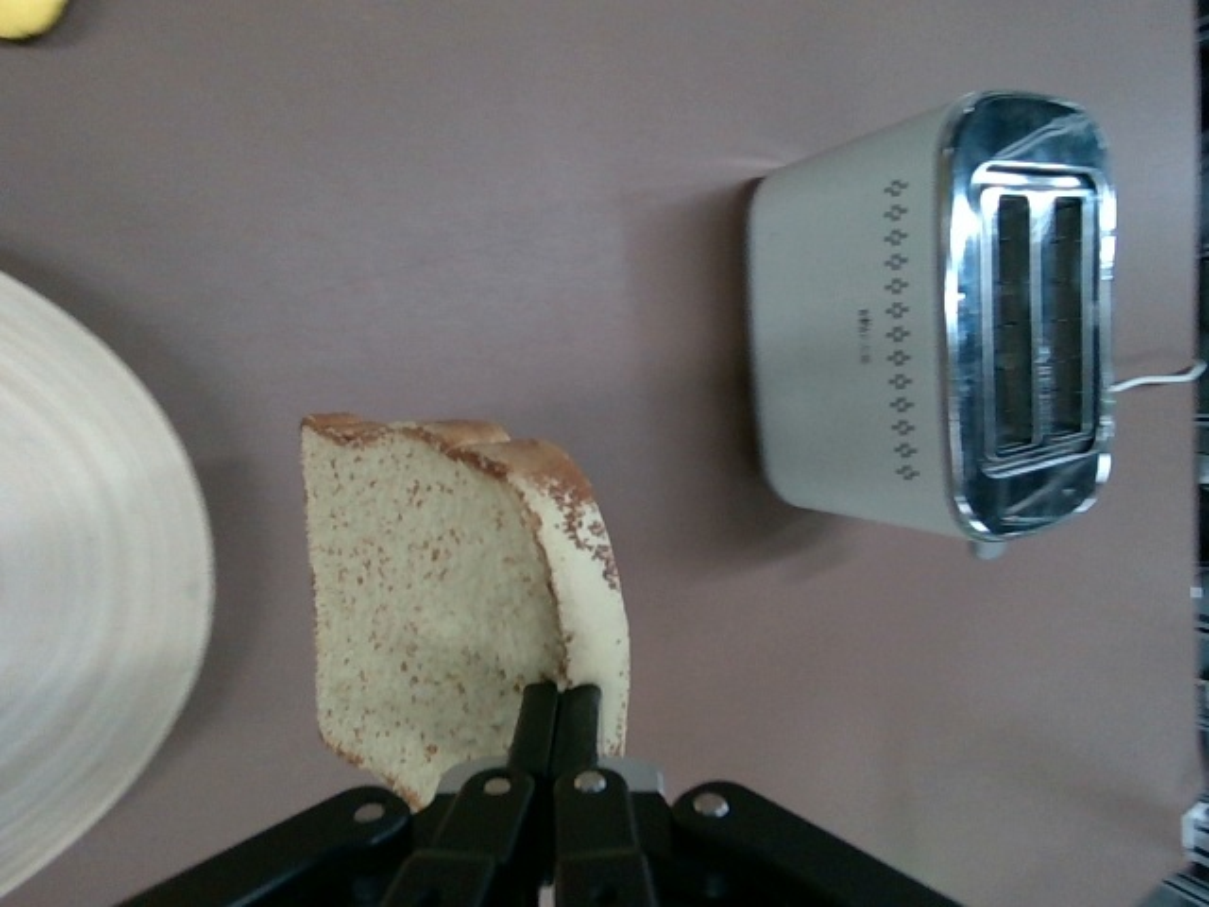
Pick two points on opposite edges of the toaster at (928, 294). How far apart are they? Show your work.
True size: about 25.1 cm
Endpoints: (860, 141), (1034, 531)
Size in the image = sqrt((1034 - 860)^2 + (531 - 141)^2) = 427 px
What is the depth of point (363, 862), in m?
0.103
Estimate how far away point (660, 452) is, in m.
0.504
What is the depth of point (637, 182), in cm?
48.1
